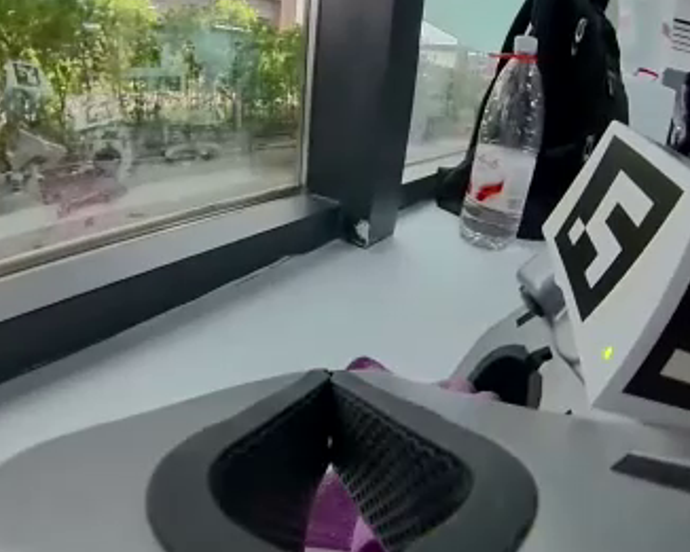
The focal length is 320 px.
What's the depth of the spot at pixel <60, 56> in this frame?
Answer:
16.8 centimetres
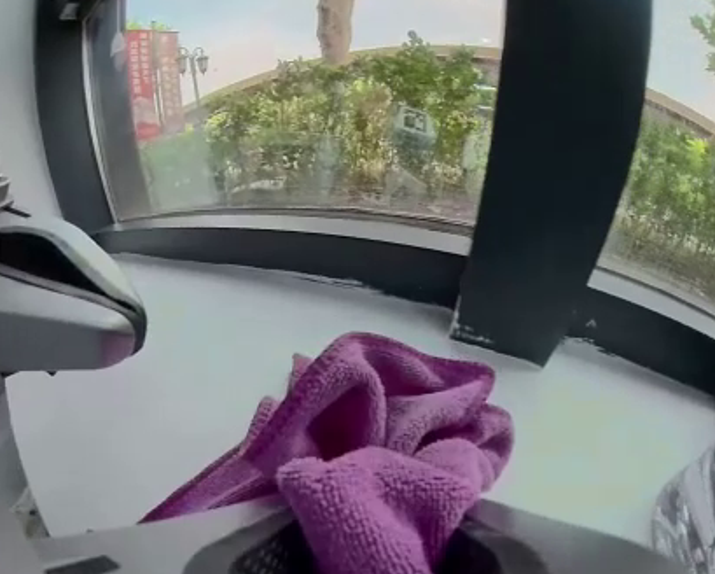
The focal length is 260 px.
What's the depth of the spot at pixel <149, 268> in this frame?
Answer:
37.1 centimetres
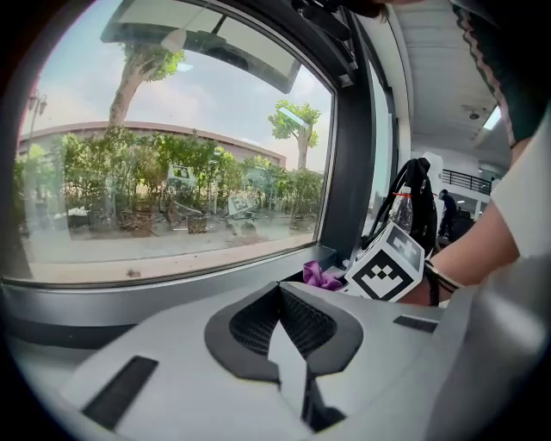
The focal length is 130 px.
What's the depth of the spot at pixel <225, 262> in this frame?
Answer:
24.1 centimetres
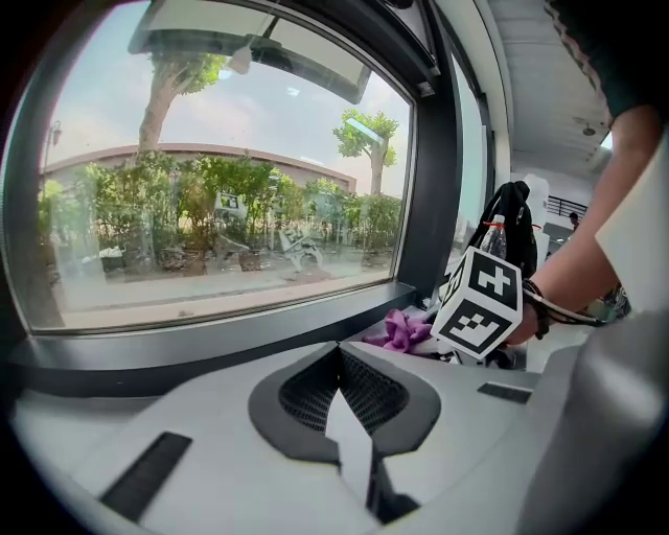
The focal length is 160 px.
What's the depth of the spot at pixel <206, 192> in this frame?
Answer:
16.2 centimetres
